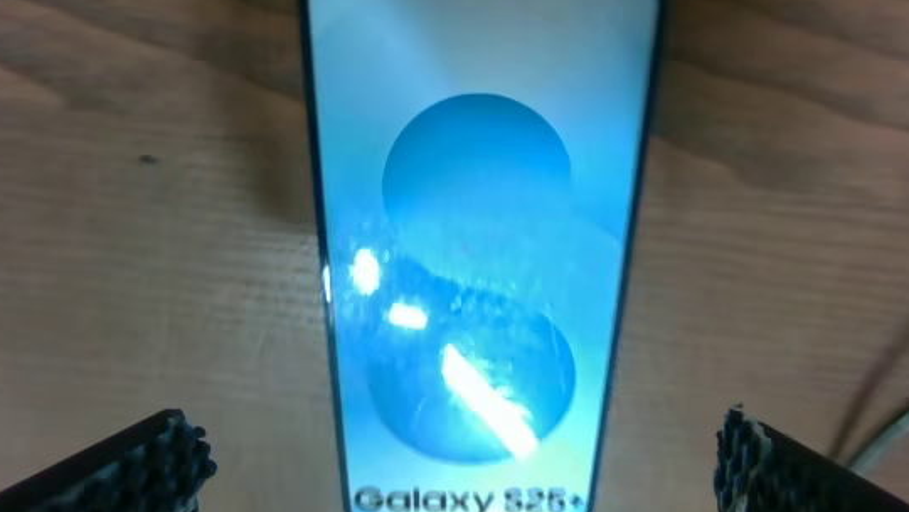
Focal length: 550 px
how far from the phone at column 482, row 56 are the gripper tips right now
[A] 2 inches
[B] 3 inches
[C] 5 inches
[D] 1 inch
B
